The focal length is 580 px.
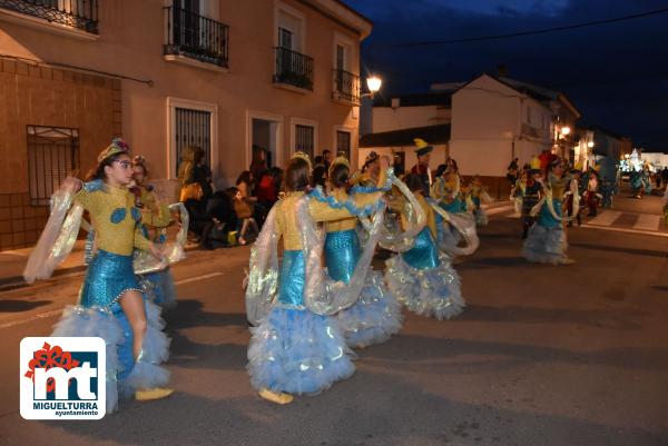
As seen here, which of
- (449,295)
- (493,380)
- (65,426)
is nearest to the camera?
(65,426)

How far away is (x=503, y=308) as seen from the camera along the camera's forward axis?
726 centimetres

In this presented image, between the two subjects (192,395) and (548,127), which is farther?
(548,127)

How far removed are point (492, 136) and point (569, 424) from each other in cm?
3586

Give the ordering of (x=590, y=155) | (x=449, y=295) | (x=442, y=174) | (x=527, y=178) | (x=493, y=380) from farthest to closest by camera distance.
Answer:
(x=590, y=155) > (x=527, y=178) > (x=442, y=174) > (x=449, y=295) > (x=493, y=380)

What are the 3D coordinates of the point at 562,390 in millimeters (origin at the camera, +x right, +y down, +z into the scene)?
(1814, 1333, 4609)

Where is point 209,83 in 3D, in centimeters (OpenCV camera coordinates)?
(-328, -368, 1536)

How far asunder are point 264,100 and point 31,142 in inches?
307

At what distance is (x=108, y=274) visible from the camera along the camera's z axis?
407 cm

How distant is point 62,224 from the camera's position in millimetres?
4336

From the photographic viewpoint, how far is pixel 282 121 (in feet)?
60.8

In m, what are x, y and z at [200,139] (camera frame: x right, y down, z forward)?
(-3.50, -2.20, 15.28)

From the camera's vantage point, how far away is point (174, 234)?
13.1m

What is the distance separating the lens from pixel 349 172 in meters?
5.52

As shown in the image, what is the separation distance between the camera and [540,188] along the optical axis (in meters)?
11.9

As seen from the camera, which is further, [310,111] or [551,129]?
[551,129]

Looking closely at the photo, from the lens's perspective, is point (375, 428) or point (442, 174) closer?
point (375, 428)

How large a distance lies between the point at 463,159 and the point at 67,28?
30.7 metres

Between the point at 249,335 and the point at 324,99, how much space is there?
16035 millimetres

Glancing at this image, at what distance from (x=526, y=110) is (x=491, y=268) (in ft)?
103

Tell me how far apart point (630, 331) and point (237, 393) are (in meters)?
4.40

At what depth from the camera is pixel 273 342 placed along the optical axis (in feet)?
14.0

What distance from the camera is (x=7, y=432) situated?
3777 mm
